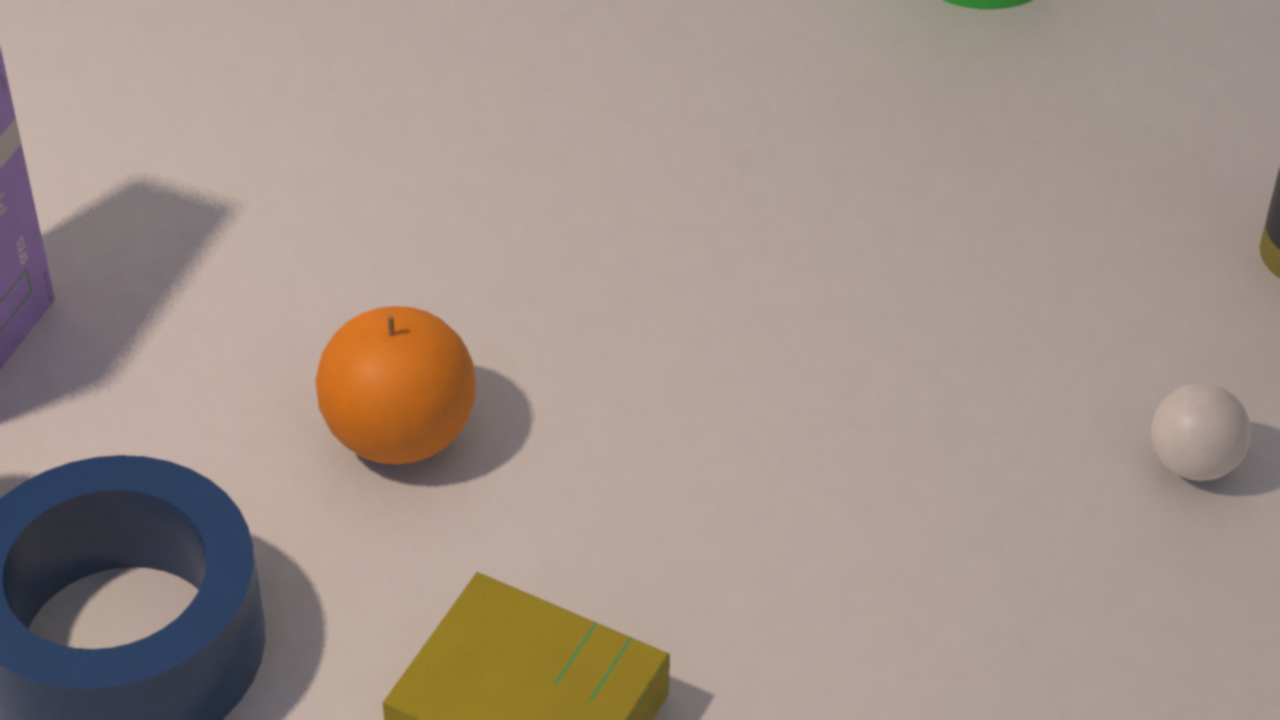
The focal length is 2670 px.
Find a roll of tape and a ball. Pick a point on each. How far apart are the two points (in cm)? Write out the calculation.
Roll of tape: at (117, 532), depth: about 104.6 cm
Ball: at (1201, 431), depth: about 107.2 cm
Offset in the image plane: about 43.2 cm
Depth offset = 107.2 - 104.6 = 2.6 cm
Total distance = sqrt(offset in the image plane^2 + depth offset^2) = sqrt(43.2^2 + 2.6^2) = 43.3 cm
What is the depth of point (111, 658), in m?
0.973
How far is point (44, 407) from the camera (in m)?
1.121
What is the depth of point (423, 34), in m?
1.287
